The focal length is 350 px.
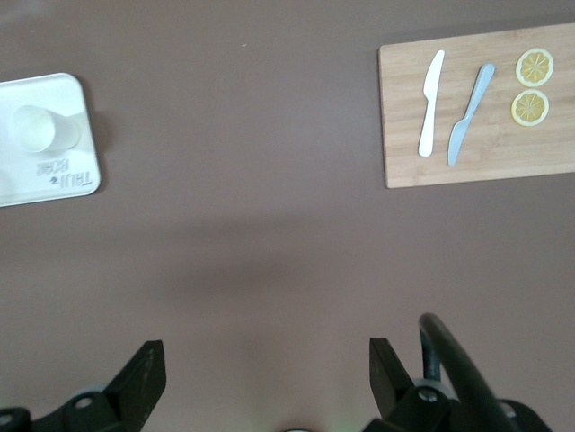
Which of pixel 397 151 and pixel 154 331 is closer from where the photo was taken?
pixel 397 151

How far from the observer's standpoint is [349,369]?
675mm

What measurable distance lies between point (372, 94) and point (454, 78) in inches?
5.28

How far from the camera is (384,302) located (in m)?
0.650

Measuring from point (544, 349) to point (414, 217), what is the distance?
354mm

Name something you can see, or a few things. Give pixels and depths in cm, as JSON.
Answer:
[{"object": "tray", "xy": [17, 185], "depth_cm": 66.1}]

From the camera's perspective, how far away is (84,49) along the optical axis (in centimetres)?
61.8

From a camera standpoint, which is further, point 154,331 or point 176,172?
point 154,331

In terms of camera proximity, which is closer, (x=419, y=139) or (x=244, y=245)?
(x=419, y=139)

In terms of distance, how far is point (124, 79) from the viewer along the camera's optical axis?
62.1cm

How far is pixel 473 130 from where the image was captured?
0.584 meters

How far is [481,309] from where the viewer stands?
2.101 feet

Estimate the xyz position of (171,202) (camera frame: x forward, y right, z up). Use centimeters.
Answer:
(64.9, -22.1, 2.9)

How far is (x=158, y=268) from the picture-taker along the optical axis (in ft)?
2.196

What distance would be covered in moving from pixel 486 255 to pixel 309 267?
12.65 inches

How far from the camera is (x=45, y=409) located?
732mm

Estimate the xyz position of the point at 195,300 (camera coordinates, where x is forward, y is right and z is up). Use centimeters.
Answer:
(67.4, -18.3, -16.0)

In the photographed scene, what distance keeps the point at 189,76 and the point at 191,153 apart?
134 millimetres
